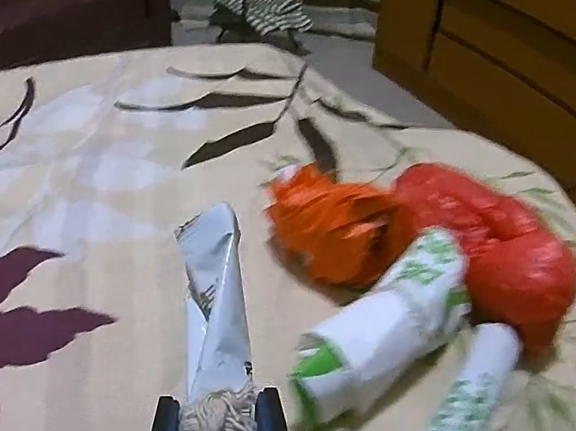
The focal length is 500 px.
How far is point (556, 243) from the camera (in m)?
0.157
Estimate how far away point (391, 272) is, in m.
0.174
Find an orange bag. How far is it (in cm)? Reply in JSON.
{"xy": [346, 232], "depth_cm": 17.7}
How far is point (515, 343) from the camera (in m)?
0.160
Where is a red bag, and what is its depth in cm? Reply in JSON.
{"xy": [522, 275], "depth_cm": 15.6}
